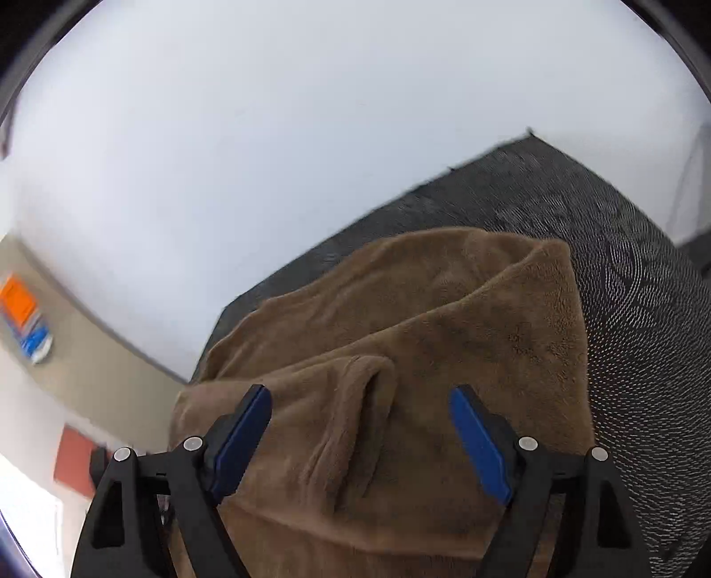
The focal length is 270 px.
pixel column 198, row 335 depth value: 76.9 centimetres.
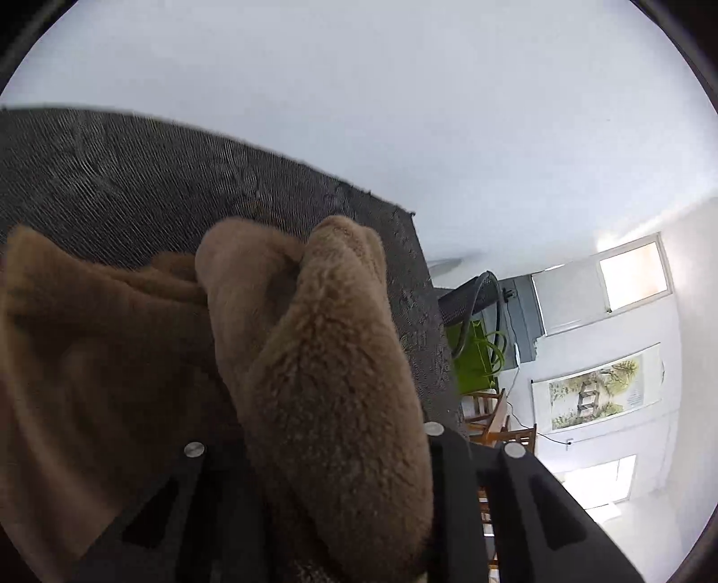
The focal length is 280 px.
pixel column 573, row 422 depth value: 203.6 centimetres.
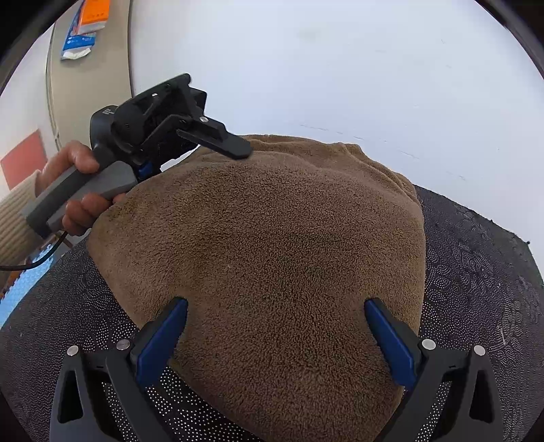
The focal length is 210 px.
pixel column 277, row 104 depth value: 43.7 centimetres.
